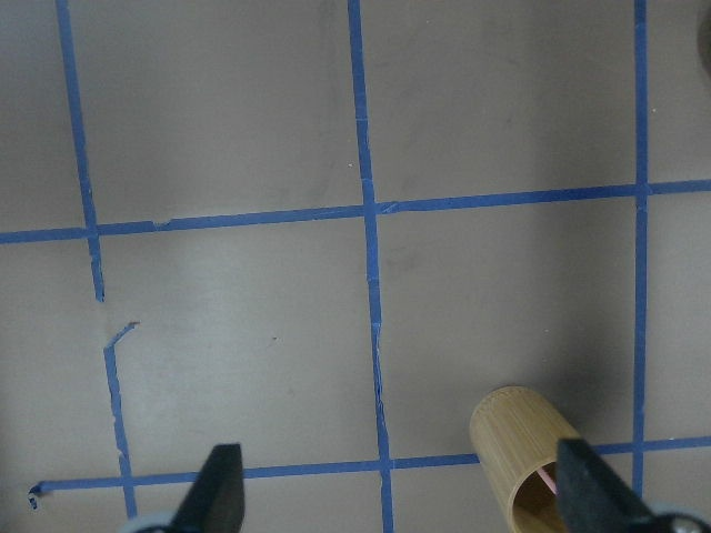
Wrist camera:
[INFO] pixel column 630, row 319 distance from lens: 46.3 centimetres
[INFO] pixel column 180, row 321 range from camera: 46.5 centimetres
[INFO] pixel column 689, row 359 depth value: 46.8 centimetres
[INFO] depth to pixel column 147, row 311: 46.5 centimetres
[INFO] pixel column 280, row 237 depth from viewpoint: 45.4 centimetres
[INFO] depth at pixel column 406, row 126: 44.0 centimetres
